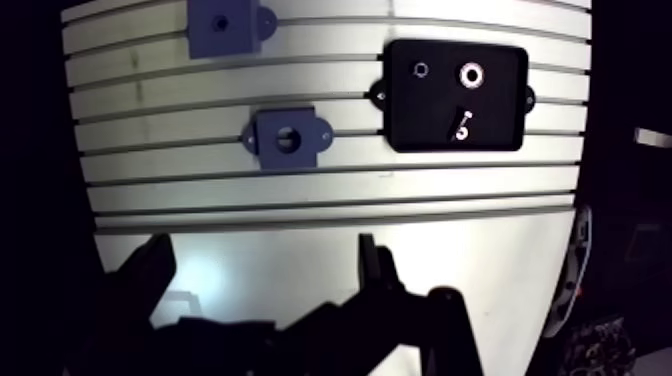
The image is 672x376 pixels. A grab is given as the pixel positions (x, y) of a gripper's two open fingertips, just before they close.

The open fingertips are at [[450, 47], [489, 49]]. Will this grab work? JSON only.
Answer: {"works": false, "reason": "misses"}

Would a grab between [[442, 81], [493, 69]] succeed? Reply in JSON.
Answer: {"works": true}

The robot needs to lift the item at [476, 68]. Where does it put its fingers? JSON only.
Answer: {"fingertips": [[465, 95], [472, 55]]}

